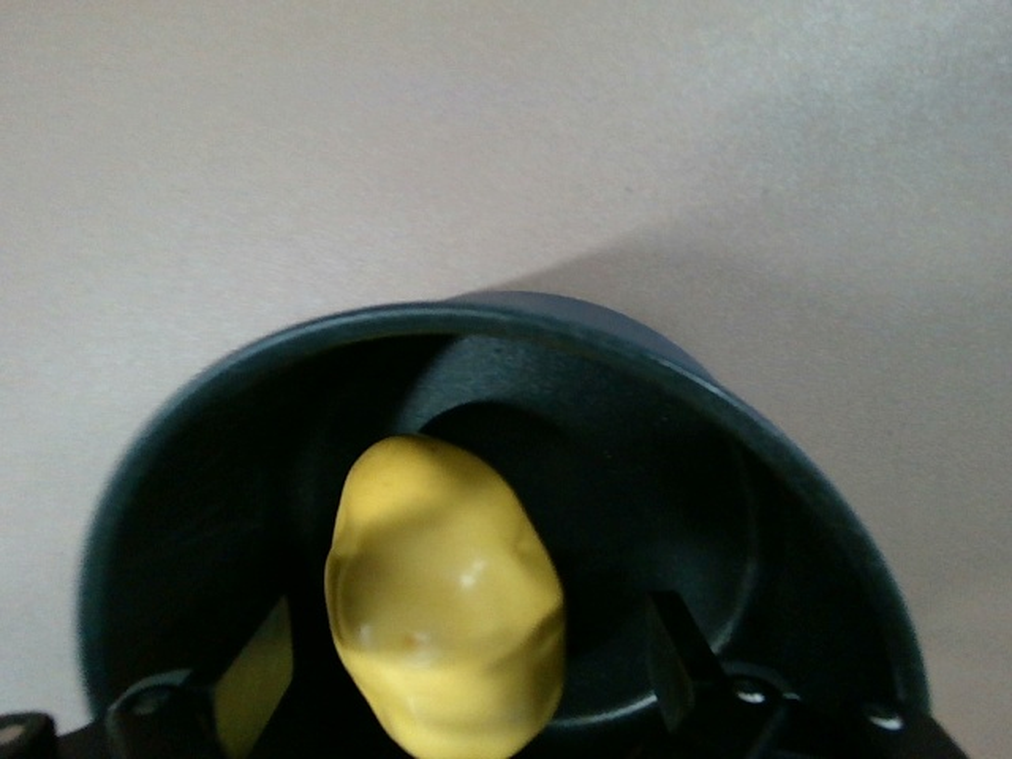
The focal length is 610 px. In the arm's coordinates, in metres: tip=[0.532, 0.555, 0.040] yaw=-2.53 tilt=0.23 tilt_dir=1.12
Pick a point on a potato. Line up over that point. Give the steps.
Potato: pixel (445, 595)
Where the gripper would land: (469, 604)
Gap right in the image ≈ -0.003 m
Gap up in the image ≈ 0.010 m
Image right, in the arm's axes = (cos(yaw), sin(yaw)) = (cos(-2.53), sin(-2.53)) = (-0.819, -0.574)
Image up, in the arm's axes = (-sin(yaw), cos(yaw)) = (0.574, -0.819)
Move = gap right × image right + gap up × image up = -0.003 × (-0.819, -0.574) + 0.010 × (0.574, -0.819) = (0.008, -0.006) m
Goal = tip + move = (0.532, 0.555) + (0.008, -0.006) = (0.540, 0.549) m
Length of the move = √(0.008² + (-0.006)²) = 0.010 m
Lined up before the move (within 0.02 m)? 0.010 < 0.02, so yes
